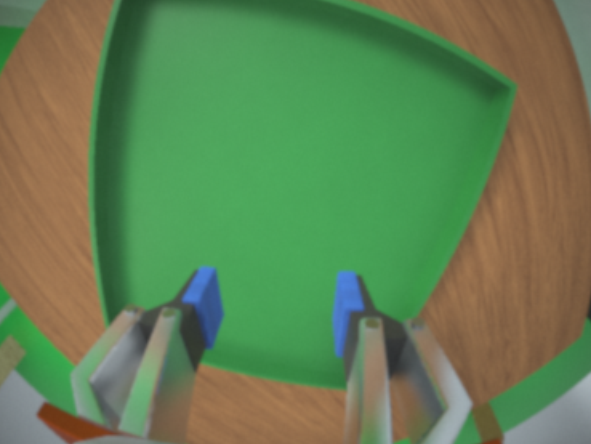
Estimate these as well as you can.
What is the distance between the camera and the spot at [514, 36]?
137 mm

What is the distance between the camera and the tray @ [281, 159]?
181 mm

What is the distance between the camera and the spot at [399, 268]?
213 mm

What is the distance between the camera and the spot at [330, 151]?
179 mm

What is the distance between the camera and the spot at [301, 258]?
211 mm

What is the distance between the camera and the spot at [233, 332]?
243 mm

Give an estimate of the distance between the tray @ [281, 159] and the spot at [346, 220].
63 mm

